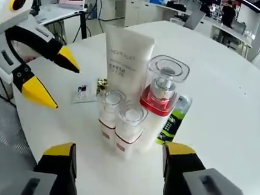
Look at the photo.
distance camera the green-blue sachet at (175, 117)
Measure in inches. 10.8
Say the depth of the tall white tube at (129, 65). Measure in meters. 0.132
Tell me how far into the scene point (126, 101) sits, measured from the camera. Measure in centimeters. 14.4
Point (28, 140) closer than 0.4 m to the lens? Yes
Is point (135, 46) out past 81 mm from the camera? Yes
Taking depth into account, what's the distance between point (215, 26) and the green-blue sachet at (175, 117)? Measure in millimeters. 2205
